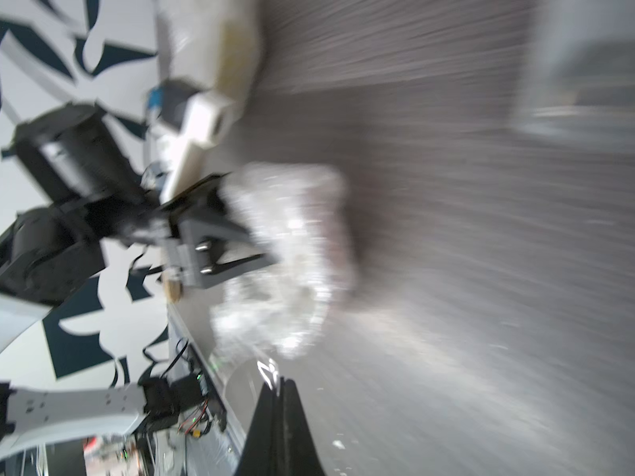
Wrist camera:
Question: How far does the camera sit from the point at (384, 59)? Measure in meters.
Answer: ~0.183 m

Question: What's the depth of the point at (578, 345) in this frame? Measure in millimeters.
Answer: ~136 mm

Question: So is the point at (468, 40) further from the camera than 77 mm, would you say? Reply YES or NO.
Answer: YES

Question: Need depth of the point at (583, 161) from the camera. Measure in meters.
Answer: ~0.126 m

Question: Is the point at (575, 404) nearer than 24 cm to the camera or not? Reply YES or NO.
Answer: YES

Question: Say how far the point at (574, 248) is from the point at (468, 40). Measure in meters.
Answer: ~0.107 m

